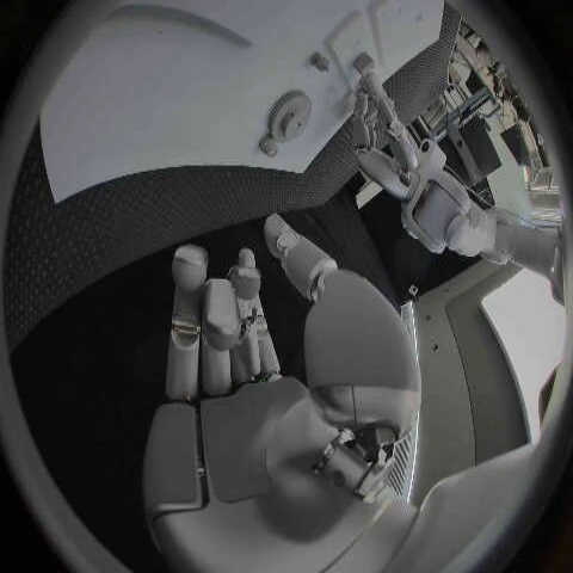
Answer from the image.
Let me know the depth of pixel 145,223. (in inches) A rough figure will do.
6 inches
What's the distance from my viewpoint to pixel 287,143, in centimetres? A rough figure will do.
21 centimetres
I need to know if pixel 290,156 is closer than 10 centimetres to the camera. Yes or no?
No
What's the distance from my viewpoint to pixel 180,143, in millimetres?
111 millimetres
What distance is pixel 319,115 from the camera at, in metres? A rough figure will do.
0.19 metres
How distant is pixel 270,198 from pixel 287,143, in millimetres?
139 millimetres
